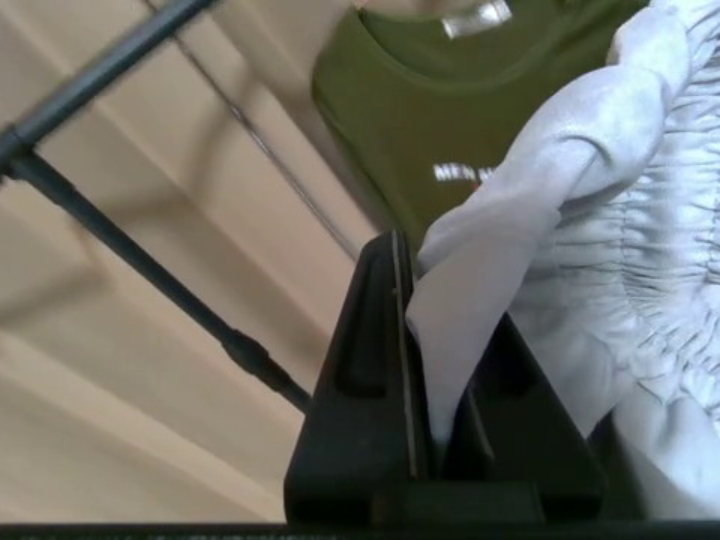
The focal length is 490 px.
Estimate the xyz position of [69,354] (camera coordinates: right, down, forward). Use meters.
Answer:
(-0.414, 0.121, 0.711)

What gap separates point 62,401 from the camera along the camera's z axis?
74.7 centimetres

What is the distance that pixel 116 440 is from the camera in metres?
0.82

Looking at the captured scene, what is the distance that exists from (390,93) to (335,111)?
0.11m

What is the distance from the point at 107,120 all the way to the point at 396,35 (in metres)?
0.35

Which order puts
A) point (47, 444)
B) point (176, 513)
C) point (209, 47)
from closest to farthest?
point (209, 47), point (47, 444), point (176, 513)

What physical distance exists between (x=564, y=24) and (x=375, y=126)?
294mm

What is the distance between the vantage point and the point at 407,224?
81.2 cm

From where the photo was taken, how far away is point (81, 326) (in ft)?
2.29

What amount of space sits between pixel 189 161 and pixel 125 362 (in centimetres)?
33.3

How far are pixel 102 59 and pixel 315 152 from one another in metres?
0.32

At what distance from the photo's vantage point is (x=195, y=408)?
2.779 feet

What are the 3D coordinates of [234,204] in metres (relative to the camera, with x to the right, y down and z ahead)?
(-0.173, -0.091, 0.689)

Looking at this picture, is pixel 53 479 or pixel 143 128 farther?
pixel 53 479

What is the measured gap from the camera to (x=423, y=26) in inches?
21.45

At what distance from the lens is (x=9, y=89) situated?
0.53 m

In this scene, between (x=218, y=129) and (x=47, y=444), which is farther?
(x=47, y=444)

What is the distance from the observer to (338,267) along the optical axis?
2.632 ft

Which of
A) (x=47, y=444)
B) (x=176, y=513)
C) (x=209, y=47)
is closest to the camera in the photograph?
(x=209, y=47)

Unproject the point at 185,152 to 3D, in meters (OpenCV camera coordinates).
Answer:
(-0.221, -0.150, 0.629)

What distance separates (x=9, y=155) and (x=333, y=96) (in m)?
0.41

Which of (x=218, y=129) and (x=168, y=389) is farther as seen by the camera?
(x=168, y=389)

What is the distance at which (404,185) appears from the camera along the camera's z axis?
74.9 cm
